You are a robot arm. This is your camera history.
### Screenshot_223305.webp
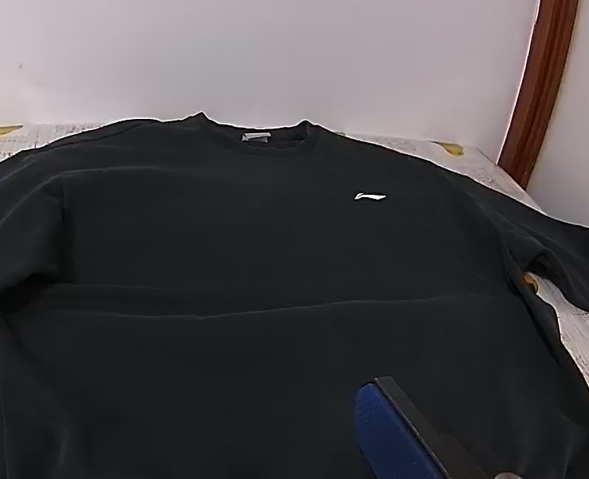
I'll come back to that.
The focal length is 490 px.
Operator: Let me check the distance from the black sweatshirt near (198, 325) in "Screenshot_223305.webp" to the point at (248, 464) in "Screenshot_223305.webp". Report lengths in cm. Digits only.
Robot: 12.7
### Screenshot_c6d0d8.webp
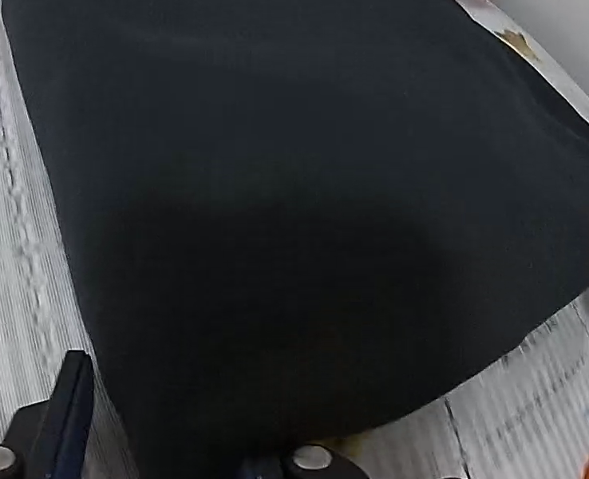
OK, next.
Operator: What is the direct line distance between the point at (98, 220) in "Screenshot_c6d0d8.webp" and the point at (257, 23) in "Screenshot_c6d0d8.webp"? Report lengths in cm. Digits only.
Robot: 10.3
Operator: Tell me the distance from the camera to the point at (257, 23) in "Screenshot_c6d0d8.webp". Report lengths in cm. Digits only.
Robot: 17.2
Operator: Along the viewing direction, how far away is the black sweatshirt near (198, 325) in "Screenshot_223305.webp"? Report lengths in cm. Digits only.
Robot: 38.8
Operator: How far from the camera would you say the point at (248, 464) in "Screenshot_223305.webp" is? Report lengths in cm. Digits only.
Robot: 30.2
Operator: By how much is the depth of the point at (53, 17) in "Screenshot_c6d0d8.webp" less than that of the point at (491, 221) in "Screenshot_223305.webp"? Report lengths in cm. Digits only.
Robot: 45.0
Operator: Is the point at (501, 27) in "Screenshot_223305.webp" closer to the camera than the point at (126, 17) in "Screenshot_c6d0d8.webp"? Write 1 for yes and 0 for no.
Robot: 0
